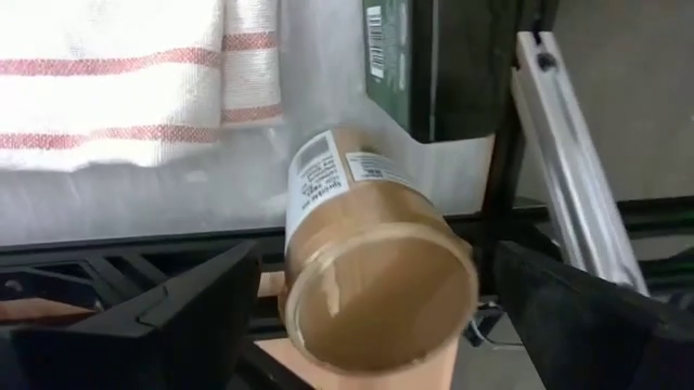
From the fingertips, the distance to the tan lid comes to 15 mm.
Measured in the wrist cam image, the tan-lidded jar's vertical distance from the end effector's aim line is 3 mm down.
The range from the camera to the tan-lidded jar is 107 mm.
